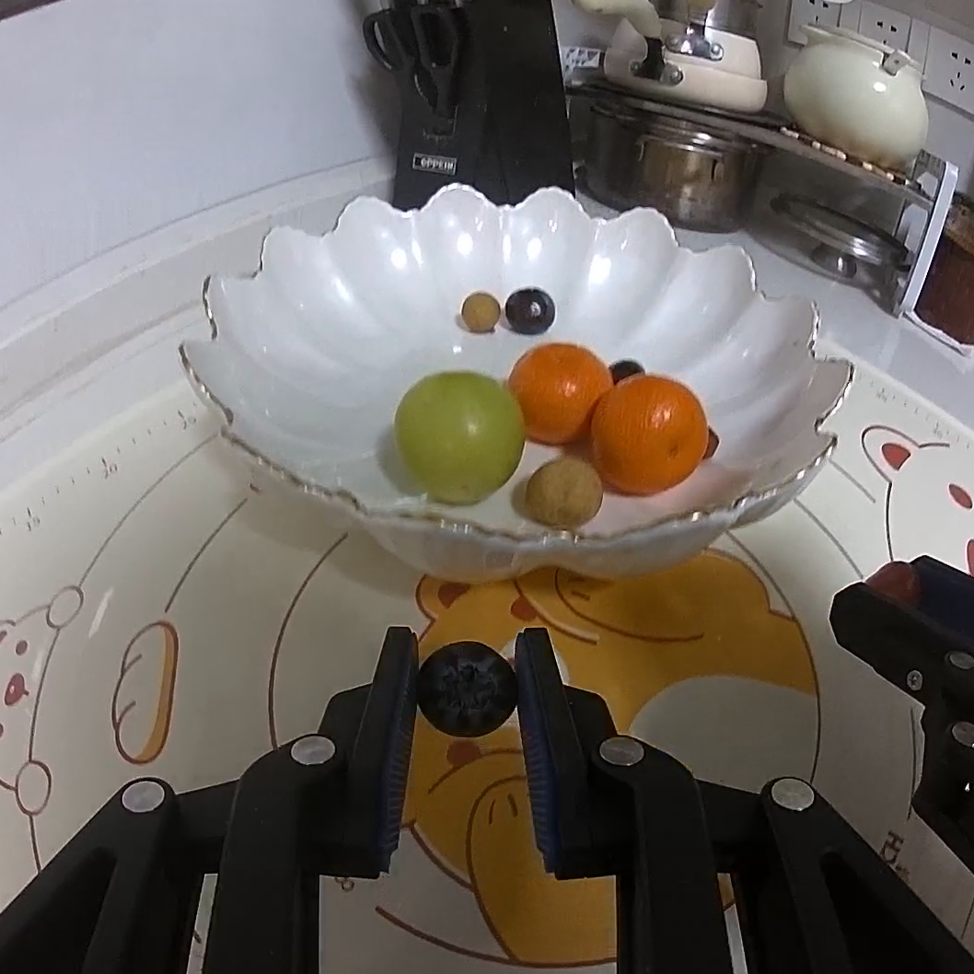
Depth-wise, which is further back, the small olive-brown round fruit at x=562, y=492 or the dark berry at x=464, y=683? the small olive-brown round fruit
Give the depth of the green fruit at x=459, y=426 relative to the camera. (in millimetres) 193 millimetres
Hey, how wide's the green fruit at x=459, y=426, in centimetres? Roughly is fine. 5 centimetres
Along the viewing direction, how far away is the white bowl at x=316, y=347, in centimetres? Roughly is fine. 28 centimetres
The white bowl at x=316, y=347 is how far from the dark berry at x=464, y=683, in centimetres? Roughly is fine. 21 centimetres
